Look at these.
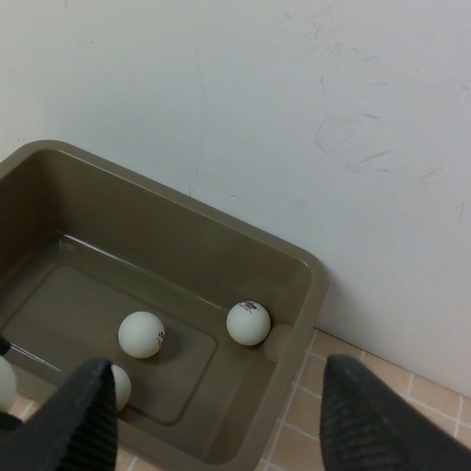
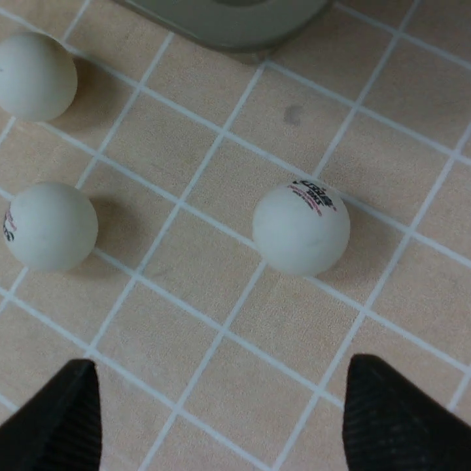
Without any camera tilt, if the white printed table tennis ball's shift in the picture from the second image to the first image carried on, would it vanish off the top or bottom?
bottom
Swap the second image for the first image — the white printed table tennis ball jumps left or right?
left
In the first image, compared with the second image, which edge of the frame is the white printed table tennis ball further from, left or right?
right
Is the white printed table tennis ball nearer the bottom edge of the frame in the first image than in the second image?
yes
